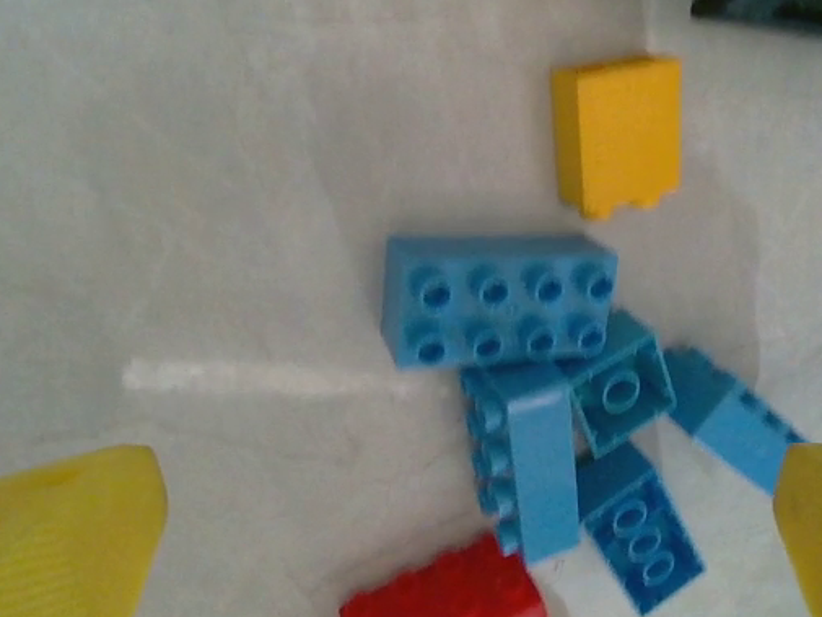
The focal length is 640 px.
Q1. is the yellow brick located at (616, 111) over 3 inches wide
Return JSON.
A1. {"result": false}

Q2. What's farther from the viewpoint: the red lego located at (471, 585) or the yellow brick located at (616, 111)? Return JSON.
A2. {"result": "red lego"}

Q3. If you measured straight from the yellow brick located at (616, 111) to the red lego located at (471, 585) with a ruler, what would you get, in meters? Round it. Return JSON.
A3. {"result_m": 0.16}

